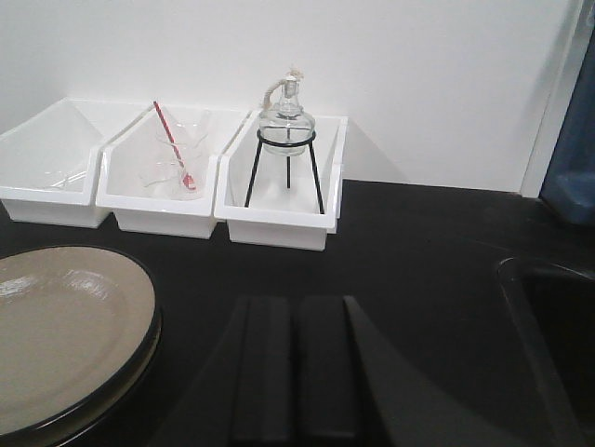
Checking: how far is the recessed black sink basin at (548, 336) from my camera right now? Roughly 497 mm
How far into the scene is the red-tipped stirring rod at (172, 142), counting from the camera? Roughly 714 mm
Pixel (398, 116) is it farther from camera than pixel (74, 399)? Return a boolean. True
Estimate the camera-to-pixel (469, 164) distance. Roughly 752 mm
